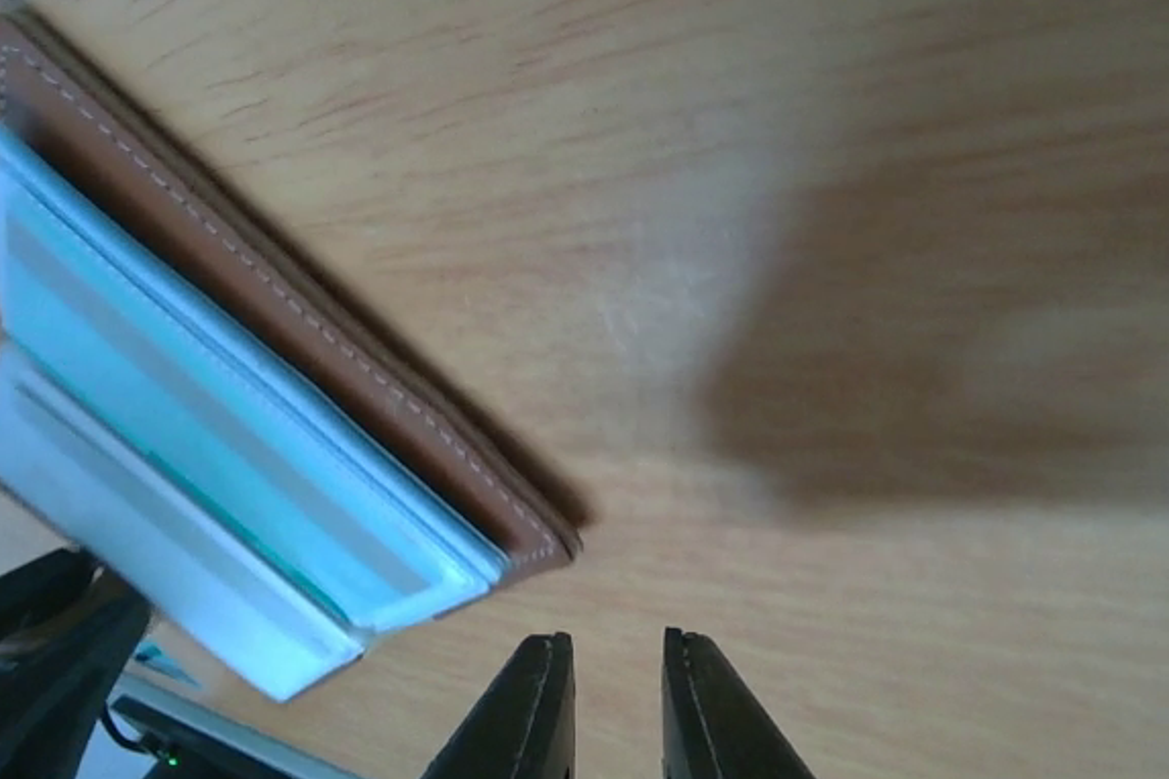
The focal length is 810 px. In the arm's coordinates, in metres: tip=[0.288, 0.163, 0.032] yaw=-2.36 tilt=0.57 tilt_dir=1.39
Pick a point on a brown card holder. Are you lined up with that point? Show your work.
Brown card holder: pixel (49, 96)
Spot straight below the gripper: (696, 536)
Error right in the image ≈ -0.096 m
Error up in the image ≈ 0.045 m
Image right, in the arm's axes = (cos(yaw), sin(yaw)) = (cos(-2.36), sin(-2.36)) = (-0.710, -0.704)
Image up, in the arm's axes = (-sin(yaw), cos(yaw)) = (0.704, -0.710)
Move = error right * image right + error up * image up = -0.096 * (-0.710, -0.704) + 0.045 * (0.704, -0.710) = (0.100, 0.036) m
Target = tip + move = (0.288, 0.163) + (0.100, 0.036) = (0.388, 0.199) m
Length of the move = sqrt(0.100^2 + 0.036^2) = 0.106 m
Lined up (within 0.02 m)? 0.106 >= 0.02, so no
